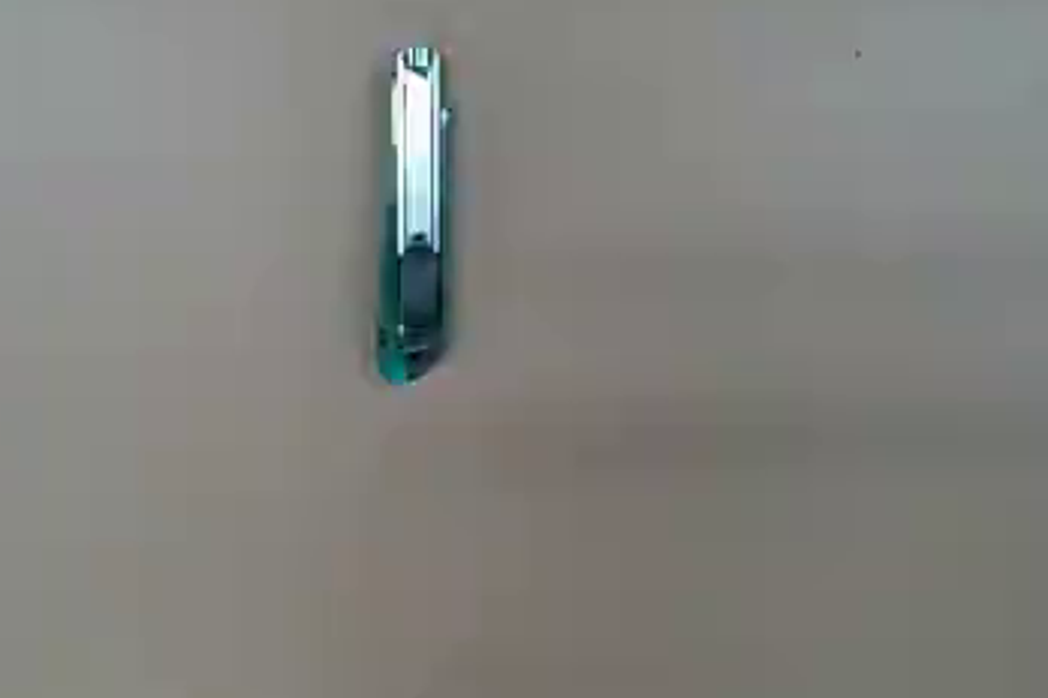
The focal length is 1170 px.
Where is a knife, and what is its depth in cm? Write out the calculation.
Position in the image: (417, 218)
Edges: (410, 381), (420, 47)
Apparent size = √((420 - 410)² + (381 - 47)²) = 334 px
True size ≈ 16.9 cm
Depth = focal length × true size / apparent size = 1170 × 16.9 / 334 = 59.2 cm
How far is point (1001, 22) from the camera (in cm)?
59.6
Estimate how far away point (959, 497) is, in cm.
63.8
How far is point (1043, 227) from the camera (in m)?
0.614
